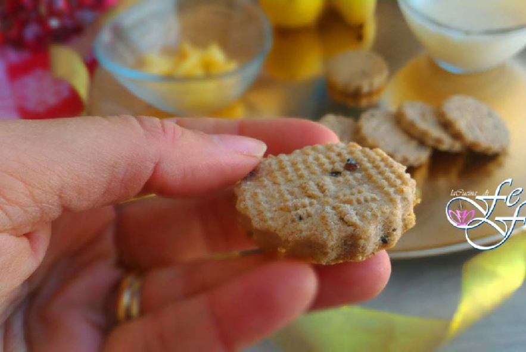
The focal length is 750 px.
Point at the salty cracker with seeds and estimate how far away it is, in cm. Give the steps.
Position in the image: (328, 203)
Edge pixels: (237, 207), (416, 200)
Size in the image = sqrt((416 - 237)^2 + (207 - 200)^2) = 179 px
Physical size: about 4.8 cm
Distance = focal length * physical size / size in the image = 750 * 4.8 / 179 = 20.1 cm
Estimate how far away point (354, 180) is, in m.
0.205
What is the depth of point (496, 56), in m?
0.295
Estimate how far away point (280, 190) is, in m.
0.205
